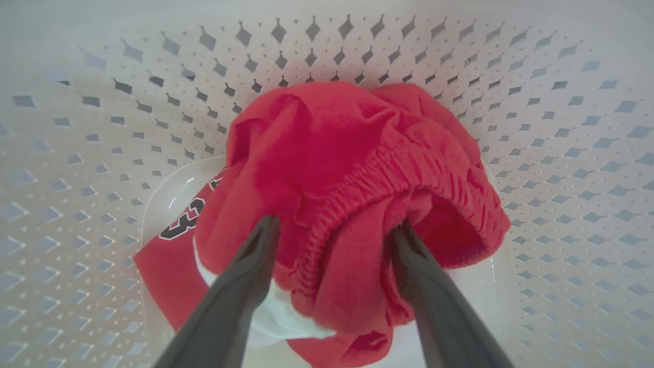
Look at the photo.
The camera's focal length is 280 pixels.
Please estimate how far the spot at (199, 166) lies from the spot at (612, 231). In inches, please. They're about 9.5 inches apart.
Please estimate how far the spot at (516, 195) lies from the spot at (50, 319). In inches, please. They're about 10.5 inches apart.
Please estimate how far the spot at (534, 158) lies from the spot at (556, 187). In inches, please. They're about 0.9 inches apart.
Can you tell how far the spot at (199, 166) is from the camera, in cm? Depth: 19.0 centimeters.
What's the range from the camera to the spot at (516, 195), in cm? 18.0 centimeters, roughly.
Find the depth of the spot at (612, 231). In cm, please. Somewhere near 12.9 centimeters.
